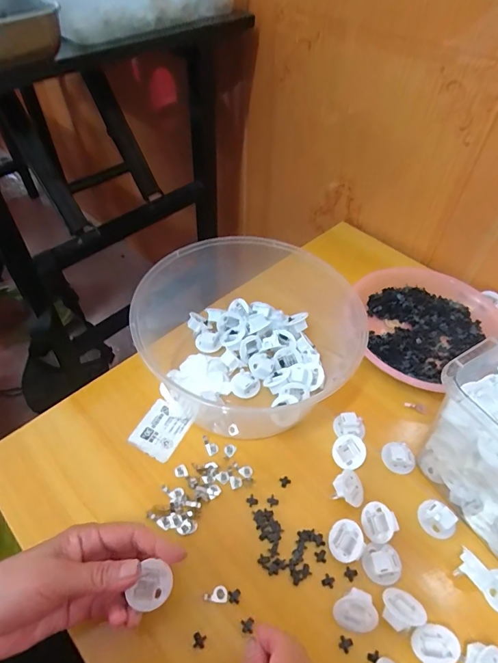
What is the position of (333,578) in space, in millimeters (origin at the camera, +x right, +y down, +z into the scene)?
(70, 206, 337)

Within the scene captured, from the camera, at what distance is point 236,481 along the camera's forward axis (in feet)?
1.270

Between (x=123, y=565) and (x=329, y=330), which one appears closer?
(x=123, y=565)

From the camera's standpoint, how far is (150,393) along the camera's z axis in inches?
17.54

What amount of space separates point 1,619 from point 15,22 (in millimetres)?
481

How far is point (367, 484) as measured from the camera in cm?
39.2

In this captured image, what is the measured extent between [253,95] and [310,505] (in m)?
0.662

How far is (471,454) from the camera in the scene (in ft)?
1.077

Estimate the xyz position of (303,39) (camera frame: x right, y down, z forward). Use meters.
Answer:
(0.075, -0.405, 0.561)

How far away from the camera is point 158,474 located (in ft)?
1.286

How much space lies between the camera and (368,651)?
12.09 inches

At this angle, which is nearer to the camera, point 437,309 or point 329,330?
point 329,330

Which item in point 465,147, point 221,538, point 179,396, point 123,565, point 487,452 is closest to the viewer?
point 123,565

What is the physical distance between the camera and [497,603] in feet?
1.073

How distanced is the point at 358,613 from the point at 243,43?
2.320ft

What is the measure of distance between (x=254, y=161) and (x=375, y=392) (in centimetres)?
55.0

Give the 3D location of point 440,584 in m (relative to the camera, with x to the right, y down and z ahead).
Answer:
(0.163, 0.216, 0.346)

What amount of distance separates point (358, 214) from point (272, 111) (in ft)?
0.776

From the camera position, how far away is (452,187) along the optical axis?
0.539m

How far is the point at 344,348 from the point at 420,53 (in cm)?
36.3

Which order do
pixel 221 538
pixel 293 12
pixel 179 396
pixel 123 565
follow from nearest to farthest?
pixel 123 565, pixel 221 538, pixel 179 396, pixel 293 12

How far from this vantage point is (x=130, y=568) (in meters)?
0.279

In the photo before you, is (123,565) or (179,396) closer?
(123,565)
